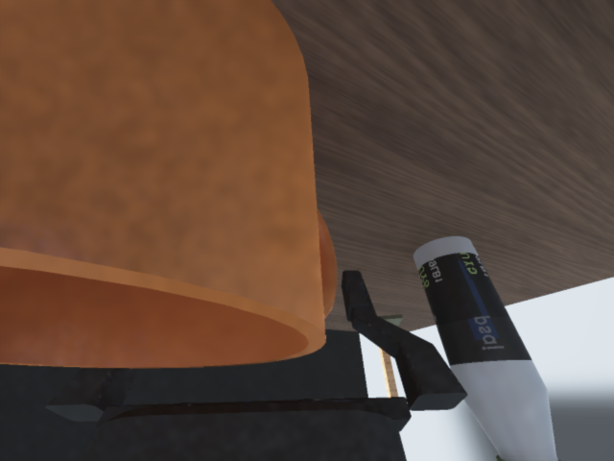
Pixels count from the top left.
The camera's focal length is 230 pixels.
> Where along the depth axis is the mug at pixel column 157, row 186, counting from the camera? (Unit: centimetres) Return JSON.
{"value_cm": 2.0}
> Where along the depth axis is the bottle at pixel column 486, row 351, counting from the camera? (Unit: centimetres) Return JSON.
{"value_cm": 13.9}
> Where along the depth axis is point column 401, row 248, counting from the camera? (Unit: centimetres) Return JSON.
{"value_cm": 19.7}
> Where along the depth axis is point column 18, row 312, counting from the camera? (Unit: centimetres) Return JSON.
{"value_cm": 5.5}
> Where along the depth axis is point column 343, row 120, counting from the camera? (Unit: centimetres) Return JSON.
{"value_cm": 10.2}
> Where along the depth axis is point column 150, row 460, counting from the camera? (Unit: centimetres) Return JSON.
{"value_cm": 5.1}
